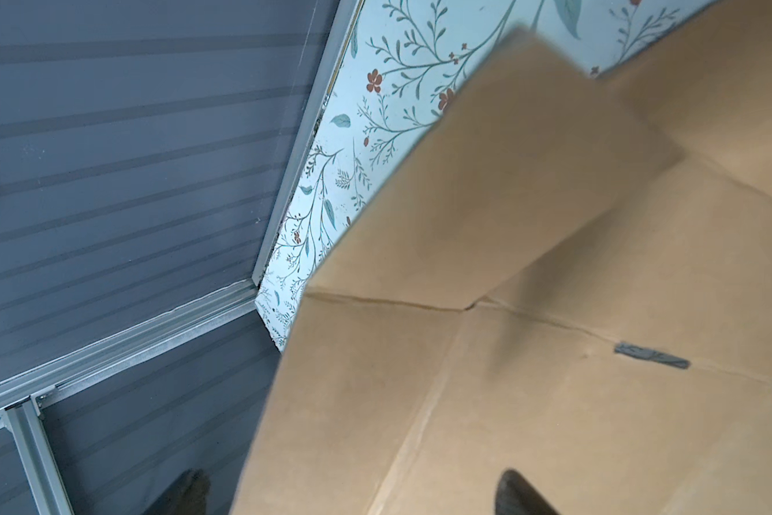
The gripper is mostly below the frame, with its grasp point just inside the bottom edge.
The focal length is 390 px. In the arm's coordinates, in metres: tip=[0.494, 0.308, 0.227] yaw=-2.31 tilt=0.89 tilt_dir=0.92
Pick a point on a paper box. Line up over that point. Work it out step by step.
Paper box: pixel (566, 410)
Going straight down, the gripper lands at: (660, 242)
Gap right in the picture ≈ 0.017 m, ignoring height (the point only appears left of the landing spot because of the viewpoint)
Gap up in the picture ≈ -0.016 m
Picture right, in the arm's axes = (cos(yaw), sin(yaw)) = (cos(-2.31), sin(-2.31)) = (-0.674, -0.739)
Picture up, in the arm's axes = (-sin(yaw), cos(yaw)) = (0.739, -0.674)
Move = gap right × picture right + gap up × picture up = 0.017 × (-0.674, -0.739) + (-0.016) × (0.739, -0.674) = (-0.023, -0.002) m
Target = tip + move = (0.494, 0.308) + (-0.023, -0.002) = (0.471, 0.306) m
Length of the move = √((-0.023)² + (-0.002)²) = 0.023 m
Already lined up (within 0.02 m)? 0.023 ≥ 0.02, so no
